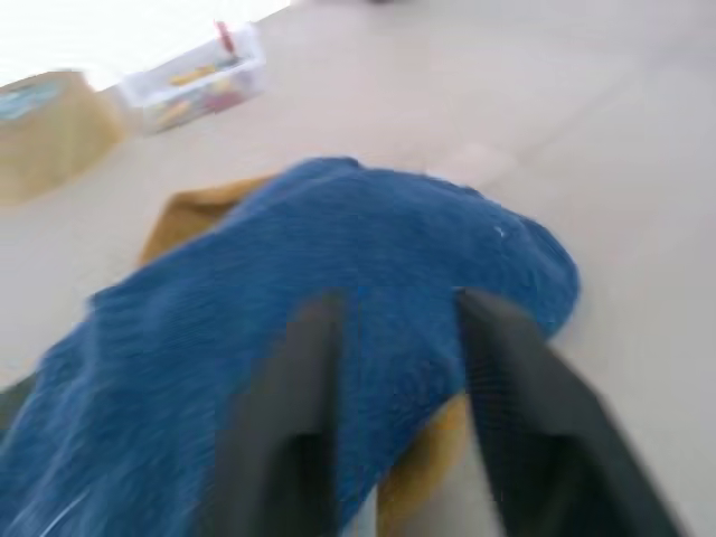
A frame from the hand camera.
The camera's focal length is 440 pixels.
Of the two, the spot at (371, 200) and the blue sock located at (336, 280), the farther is the spot at (371, 200).
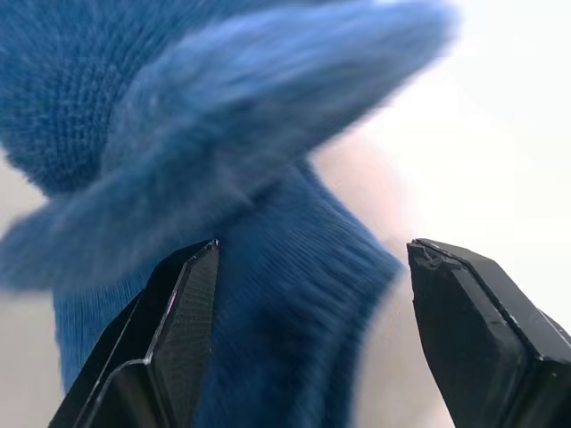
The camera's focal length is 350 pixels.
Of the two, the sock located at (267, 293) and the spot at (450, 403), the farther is the sock located at (267, 293).
